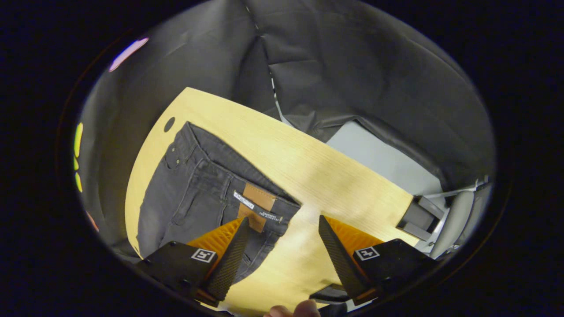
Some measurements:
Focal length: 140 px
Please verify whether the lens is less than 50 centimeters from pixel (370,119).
No.
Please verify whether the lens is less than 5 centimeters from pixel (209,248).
No.
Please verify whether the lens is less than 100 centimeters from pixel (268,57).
Yes.
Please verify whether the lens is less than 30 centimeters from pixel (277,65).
No.
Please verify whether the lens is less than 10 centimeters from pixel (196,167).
No.
